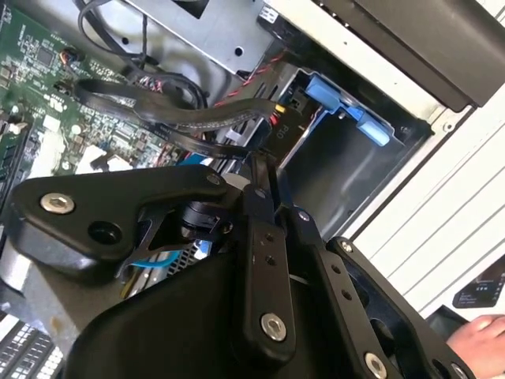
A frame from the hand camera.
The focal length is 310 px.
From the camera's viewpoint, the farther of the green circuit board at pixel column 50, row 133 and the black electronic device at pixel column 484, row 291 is the black electronic device.
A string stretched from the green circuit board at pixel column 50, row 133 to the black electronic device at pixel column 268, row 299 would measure 30.2 cm.
